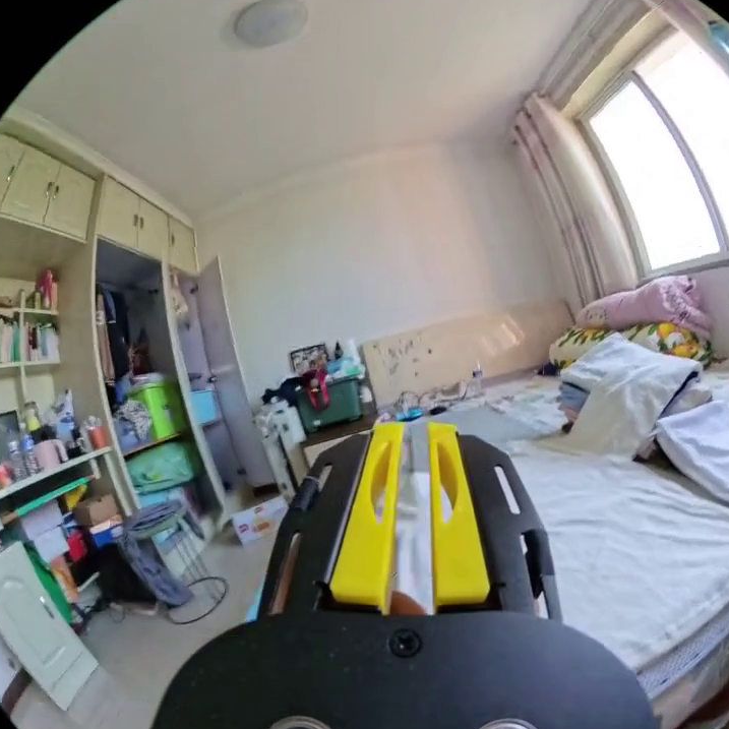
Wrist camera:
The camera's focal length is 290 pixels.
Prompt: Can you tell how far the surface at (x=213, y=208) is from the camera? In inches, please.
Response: 126.4 in.

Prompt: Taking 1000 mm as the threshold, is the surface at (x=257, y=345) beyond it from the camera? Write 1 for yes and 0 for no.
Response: 1

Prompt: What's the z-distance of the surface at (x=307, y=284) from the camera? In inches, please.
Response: It's about 122.3 in away.

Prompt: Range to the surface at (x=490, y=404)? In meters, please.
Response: Maybe 1.985 m.

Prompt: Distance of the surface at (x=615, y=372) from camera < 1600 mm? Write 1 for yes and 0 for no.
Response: 1

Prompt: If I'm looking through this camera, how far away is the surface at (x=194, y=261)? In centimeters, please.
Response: That's 318.9 cm.

